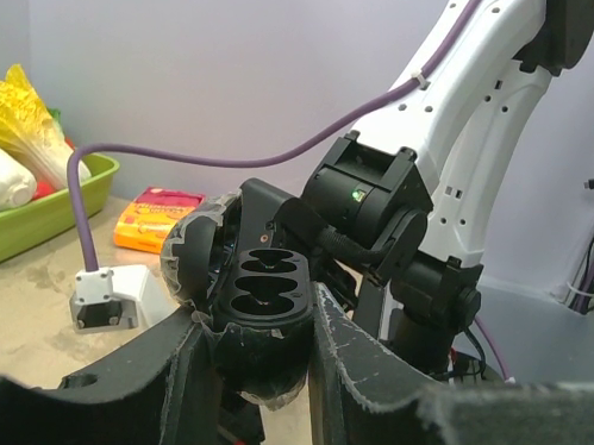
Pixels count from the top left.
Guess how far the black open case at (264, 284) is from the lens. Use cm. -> ~12.7 centimeters
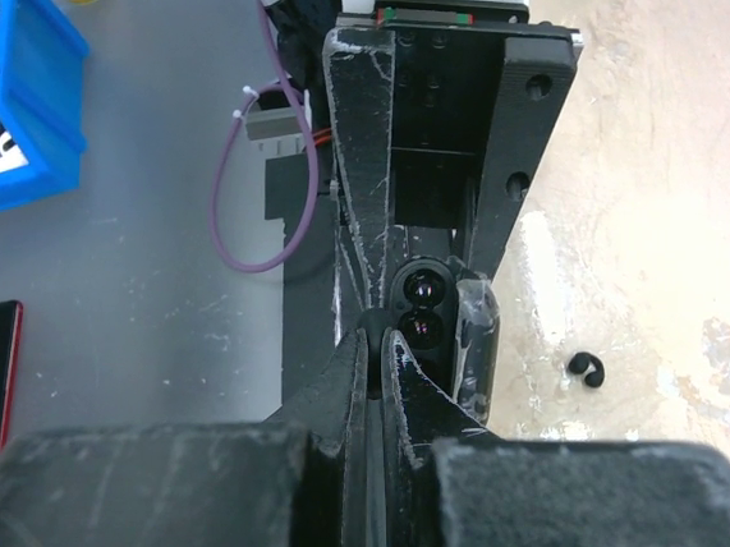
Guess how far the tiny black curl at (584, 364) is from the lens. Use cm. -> ~36.4 centimeters
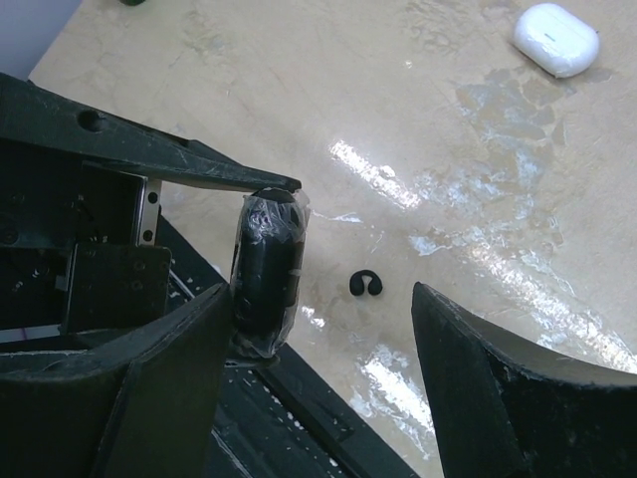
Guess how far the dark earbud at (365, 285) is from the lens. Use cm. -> ~33.0 centimeters
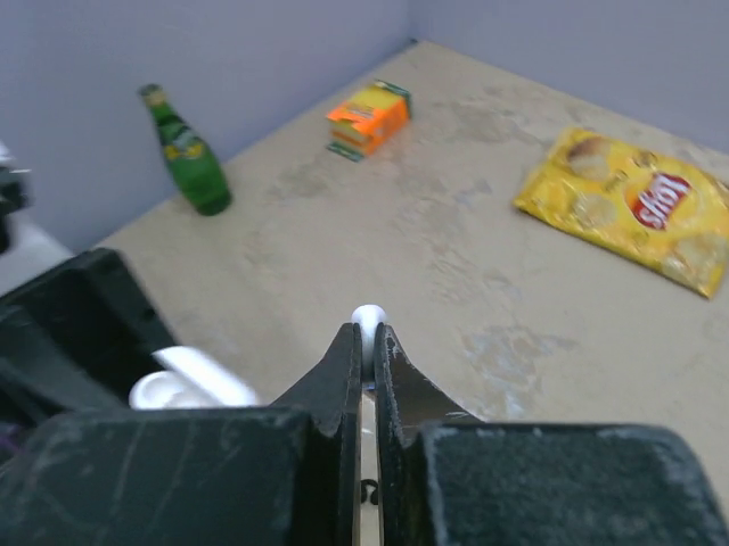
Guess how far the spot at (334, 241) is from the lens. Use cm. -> ~58.8 centimeters
